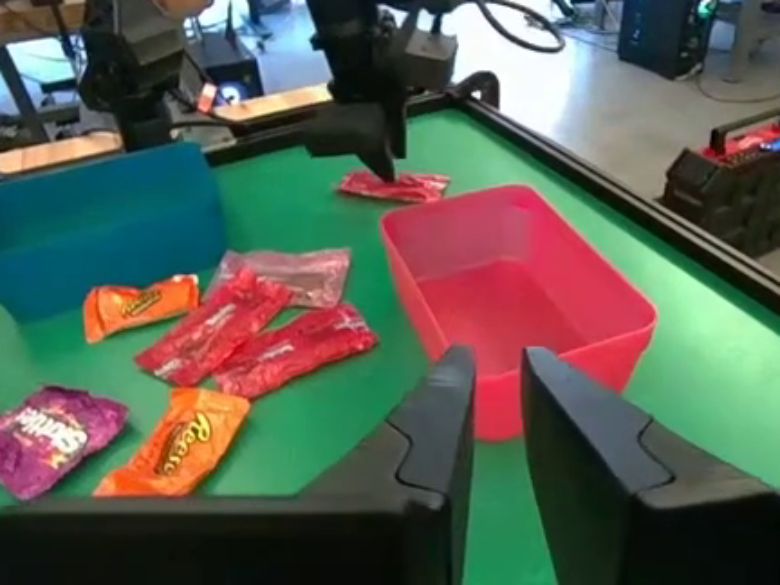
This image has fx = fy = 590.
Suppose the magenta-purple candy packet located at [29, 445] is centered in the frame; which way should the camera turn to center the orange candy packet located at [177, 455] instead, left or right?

Right.

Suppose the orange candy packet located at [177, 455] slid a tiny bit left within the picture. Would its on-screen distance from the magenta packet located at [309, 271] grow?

Yes.

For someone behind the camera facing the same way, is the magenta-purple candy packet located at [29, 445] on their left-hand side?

Yes.

